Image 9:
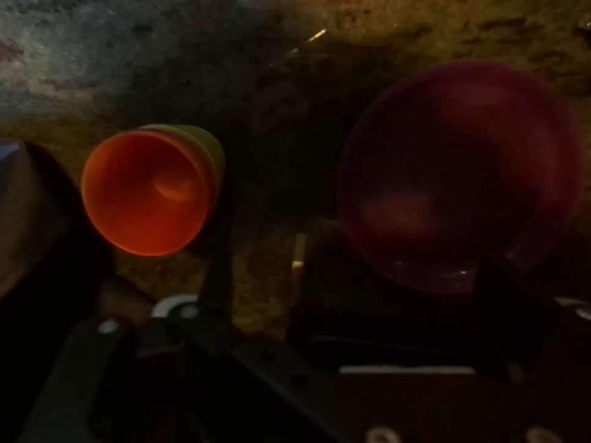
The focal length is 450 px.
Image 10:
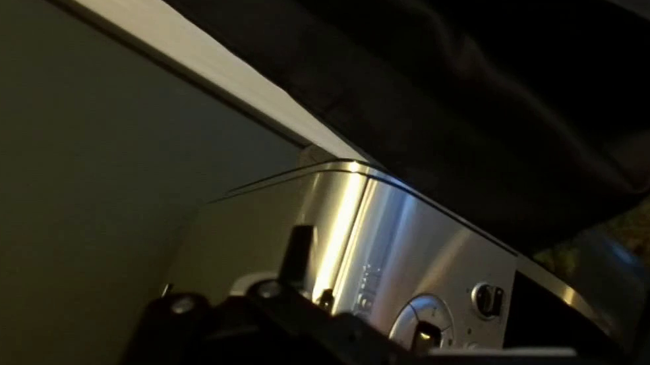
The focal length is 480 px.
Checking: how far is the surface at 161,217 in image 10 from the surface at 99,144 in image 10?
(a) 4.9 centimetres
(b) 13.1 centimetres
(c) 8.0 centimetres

c

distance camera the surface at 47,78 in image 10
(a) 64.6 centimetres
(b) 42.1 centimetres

b

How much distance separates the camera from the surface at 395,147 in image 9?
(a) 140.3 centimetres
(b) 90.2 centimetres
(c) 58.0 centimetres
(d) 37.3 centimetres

d

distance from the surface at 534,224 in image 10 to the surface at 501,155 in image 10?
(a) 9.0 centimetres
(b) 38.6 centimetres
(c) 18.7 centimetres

a

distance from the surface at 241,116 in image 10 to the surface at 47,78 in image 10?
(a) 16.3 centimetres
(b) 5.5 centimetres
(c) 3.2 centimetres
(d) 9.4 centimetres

a

